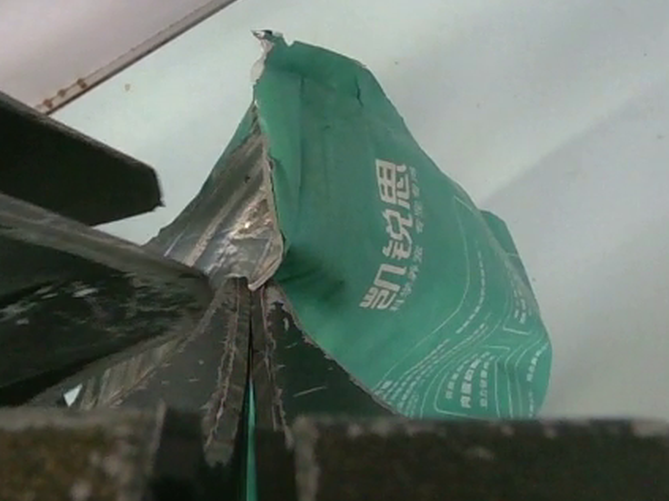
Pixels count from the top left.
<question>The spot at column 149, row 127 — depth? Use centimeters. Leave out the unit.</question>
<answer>57.6</answer>
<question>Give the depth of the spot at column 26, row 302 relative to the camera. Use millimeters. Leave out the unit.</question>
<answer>132</answer>
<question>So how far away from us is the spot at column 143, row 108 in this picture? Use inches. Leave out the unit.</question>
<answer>23.0</answer>
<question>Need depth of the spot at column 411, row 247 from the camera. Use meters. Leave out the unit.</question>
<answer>0.165</answer>
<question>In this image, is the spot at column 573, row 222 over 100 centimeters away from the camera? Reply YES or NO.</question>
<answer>NO</answer>
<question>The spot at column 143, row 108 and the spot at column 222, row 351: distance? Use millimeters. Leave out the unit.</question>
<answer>529</answer>
